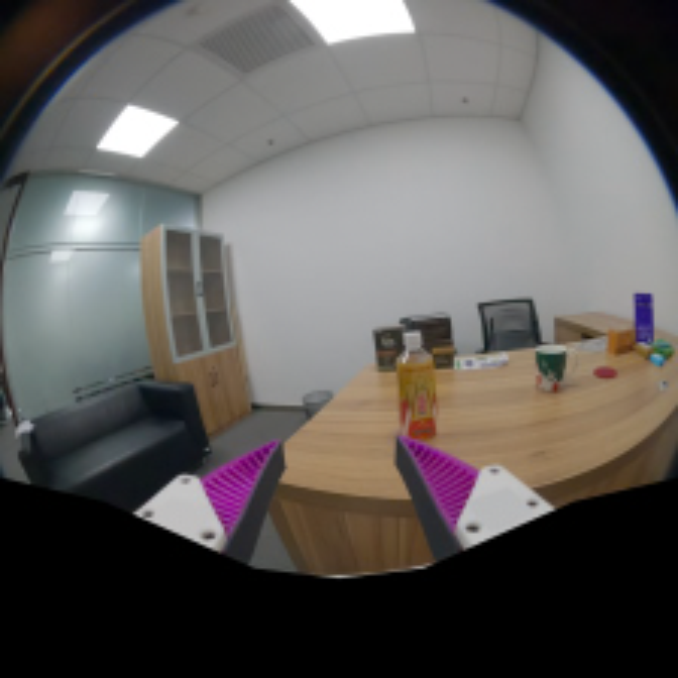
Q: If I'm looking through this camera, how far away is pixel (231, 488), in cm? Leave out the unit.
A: 8.9
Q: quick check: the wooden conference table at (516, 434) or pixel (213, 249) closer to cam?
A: wooden conference table at (516, 434)
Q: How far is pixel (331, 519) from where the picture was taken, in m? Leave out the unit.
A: 0.343
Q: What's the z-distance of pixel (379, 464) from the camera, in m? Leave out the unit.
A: 0.369
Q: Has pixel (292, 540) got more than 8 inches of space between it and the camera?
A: Yes
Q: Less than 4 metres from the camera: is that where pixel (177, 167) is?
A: Yes
